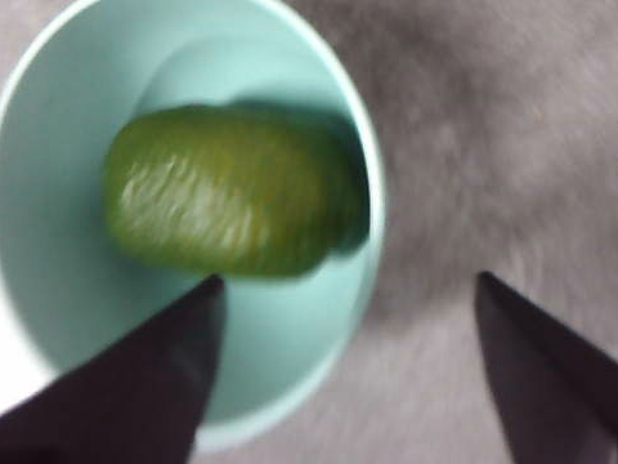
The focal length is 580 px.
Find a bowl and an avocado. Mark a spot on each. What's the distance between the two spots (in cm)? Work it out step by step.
Bowl: pixel (80, 50), depth ≈ 16.9 cm
Avocado: pixel (227, 192), depth ≈ 15.2 cm
Gap in the image plane ≈ 6.1 cm
Depth gap = 16.9 − 15.2 = 1.7 cm
Total distance = √(gap in the image plane² + depth gap²) = √(6.1² + 1.7²) = 6.3 cm
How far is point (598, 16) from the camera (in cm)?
17.1
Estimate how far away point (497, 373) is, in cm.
10.6
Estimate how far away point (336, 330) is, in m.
0.151
